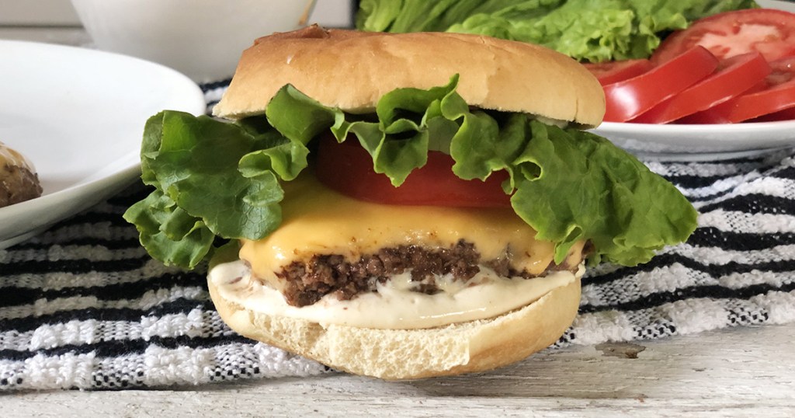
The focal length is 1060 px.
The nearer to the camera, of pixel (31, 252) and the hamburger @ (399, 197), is the hamburger @ (399, 197).
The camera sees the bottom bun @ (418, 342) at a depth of 0.293m.
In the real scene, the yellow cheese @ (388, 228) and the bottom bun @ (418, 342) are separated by 0.033m, point to point.
